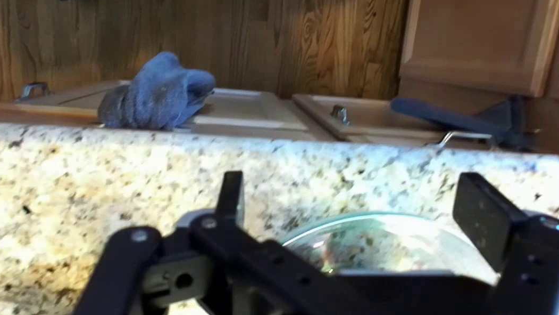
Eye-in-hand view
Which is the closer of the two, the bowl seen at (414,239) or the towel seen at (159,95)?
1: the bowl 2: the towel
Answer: 1: the bowl
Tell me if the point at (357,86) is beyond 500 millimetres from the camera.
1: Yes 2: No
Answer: 1: Yes
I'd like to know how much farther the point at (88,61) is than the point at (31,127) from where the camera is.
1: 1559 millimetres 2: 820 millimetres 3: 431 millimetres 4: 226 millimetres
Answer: 2: 820 millimetres
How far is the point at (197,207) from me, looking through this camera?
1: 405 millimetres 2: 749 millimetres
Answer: 1: 405 millimetres
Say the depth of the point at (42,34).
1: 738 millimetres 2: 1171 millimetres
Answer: 2: 1171 millimetres
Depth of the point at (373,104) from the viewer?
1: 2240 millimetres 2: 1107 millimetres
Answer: 2: 1107 millimetres
